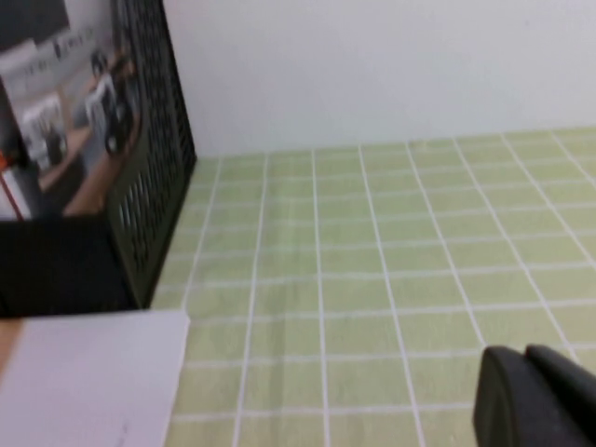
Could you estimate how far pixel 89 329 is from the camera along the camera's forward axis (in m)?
0.373

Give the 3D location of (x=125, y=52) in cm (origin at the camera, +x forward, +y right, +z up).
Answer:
(44.1, -12.9, 13.9)

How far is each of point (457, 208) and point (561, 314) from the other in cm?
14.5

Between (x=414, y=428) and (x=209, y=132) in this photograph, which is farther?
(x=209, y=132)

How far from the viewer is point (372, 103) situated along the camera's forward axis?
1.946 feet

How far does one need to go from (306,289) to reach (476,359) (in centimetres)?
12.7

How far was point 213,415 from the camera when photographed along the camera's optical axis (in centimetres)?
31.9

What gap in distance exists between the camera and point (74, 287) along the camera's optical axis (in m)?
0.369

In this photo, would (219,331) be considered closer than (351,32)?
Yes

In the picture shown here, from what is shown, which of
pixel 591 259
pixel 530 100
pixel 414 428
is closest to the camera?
pixel 414 428

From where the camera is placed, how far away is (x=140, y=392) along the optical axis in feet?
1.082

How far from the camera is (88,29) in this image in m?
0.387

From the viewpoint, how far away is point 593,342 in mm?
354

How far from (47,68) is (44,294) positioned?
144 millimetres

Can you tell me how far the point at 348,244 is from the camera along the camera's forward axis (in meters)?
0.460

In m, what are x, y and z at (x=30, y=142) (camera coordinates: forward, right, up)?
(0.335, -0.154, 0.052)

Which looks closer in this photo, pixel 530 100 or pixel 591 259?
pixel 591 259

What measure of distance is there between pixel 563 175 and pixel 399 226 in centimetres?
17.8

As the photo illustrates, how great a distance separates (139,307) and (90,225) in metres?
0.073

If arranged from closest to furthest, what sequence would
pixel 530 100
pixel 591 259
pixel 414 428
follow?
pixel 414 428 < pixel 591 259 < pixel 530 100

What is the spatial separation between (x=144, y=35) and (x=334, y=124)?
21.8 cm

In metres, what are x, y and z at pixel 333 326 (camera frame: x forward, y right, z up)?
(0.378, 0.029, -0.065)

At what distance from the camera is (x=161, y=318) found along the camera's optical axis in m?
0.379
